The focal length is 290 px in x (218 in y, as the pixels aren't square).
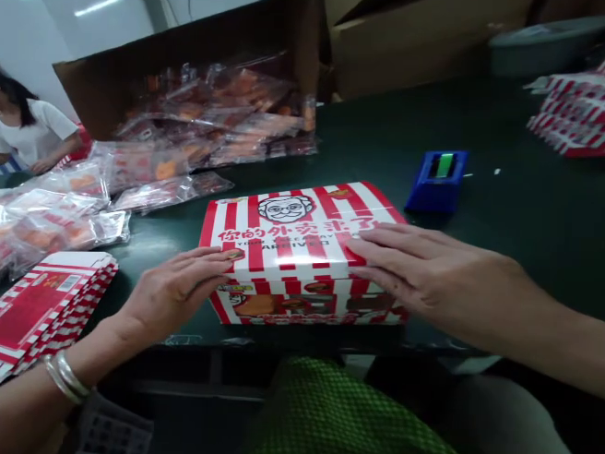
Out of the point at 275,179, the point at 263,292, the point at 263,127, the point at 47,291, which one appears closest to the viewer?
the point at 263,292

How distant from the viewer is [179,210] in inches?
26.41

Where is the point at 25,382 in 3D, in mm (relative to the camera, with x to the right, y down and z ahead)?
(-199, 160, 152)

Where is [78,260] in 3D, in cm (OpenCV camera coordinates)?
(-37.3, 7.5, 40.7)

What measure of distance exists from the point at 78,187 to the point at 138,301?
0.671 meters

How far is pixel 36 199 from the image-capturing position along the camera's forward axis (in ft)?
1.965

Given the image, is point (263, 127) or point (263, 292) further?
point (263, 127)

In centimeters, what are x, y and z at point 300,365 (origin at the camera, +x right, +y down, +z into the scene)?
(-0.1, 32.9, 54.6)

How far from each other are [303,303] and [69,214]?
56.3 centimetres

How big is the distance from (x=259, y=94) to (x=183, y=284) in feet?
3.026

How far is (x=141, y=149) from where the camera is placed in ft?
2.502

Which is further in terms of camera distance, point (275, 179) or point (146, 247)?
point (275, 179)

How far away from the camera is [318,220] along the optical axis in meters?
0.352

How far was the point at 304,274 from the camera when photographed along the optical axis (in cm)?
28.9

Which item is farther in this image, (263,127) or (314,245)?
(263,127)

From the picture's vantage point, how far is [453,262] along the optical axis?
246mm

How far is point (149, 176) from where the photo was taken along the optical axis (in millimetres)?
709

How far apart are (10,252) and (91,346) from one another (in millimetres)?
474

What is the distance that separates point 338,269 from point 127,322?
0.196m

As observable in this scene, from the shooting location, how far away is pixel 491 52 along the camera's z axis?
123.0cm

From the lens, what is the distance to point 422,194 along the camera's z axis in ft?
1.844

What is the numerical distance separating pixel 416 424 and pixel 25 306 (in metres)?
0.578

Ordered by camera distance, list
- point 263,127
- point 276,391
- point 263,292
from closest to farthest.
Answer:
point 263,292
point 276,391
point 263,127
